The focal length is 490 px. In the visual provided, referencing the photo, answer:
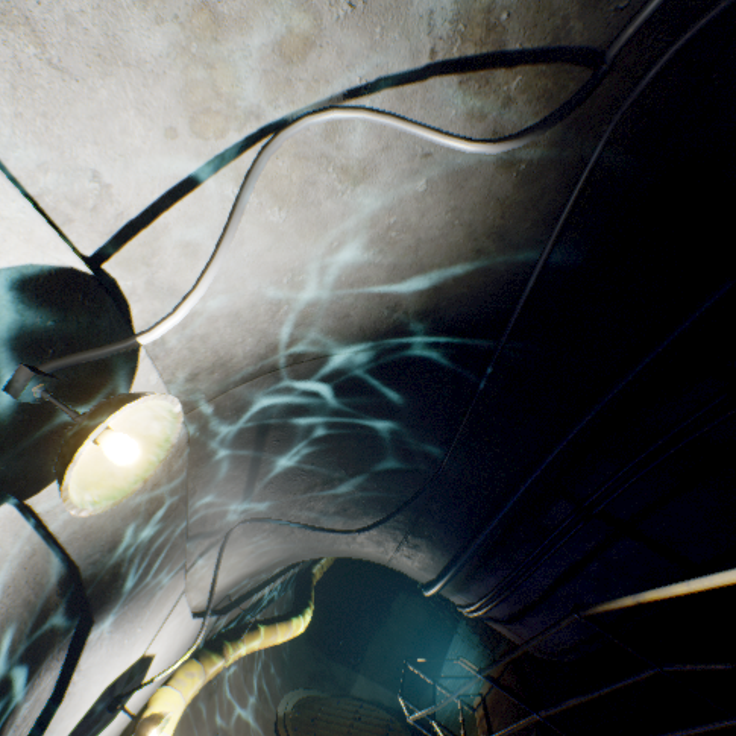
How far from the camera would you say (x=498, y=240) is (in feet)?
8.66

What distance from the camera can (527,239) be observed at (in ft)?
8.54

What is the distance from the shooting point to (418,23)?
171 cm

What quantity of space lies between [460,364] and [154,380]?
6.93ft

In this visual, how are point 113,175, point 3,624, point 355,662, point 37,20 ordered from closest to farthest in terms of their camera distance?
point 37,20
point 113,175
point 3,624
point 355,662

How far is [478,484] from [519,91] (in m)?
3.34

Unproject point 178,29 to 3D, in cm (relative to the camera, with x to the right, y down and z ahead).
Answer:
(-56, -100, 151)

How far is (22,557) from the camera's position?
93.7 inches

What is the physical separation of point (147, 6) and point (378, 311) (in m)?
1.95

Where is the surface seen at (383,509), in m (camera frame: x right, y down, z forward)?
(0.17, 1.48, 4.98)

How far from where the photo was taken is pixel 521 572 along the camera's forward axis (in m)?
4.75

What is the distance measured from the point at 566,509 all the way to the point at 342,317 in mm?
2644

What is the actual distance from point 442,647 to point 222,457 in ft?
45.5

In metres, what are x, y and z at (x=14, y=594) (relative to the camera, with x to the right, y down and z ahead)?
(-1.75, 1.13, 2.40)

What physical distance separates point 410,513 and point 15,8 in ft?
15.1

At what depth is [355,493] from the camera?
4845 mm

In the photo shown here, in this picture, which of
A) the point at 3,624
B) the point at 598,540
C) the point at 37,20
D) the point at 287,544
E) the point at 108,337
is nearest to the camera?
the point at 37,20

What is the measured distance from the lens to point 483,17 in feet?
5.59

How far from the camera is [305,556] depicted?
20.6 feet

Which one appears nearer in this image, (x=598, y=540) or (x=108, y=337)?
(x=108, y=337)

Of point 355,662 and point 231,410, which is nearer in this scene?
point 231,410

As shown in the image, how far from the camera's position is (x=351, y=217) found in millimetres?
2447

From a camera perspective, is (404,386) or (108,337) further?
(404,386)
